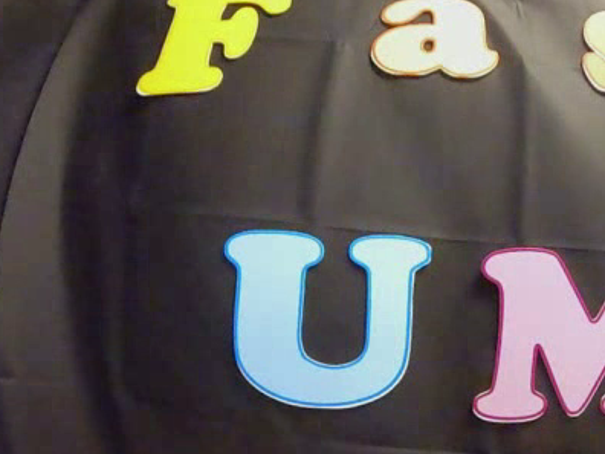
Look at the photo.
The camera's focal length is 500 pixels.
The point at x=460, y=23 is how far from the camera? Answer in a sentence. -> The z-distance from the camera to the point at x=460, y=23 is 80.1 cm.
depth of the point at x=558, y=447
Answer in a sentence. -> The image puts the point at x=558, y=447 at a depth of 58.7 cm.
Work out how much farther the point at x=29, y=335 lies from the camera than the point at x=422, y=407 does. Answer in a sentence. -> From the viewpoint, the point at x=29, y=335 is farther than the point at x=422, y=407 by approximately 12.6 cm.
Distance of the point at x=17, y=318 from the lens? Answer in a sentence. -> From where the picture was taken, the point at x=17, y=318 is about 78.5 cm away.
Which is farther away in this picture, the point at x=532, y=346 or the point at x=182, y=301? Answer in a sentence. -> From the camera's viewpoint, the farther of the point at x=532, y=346 and the point at x=182, y=301 is the point at x=182, y=301.
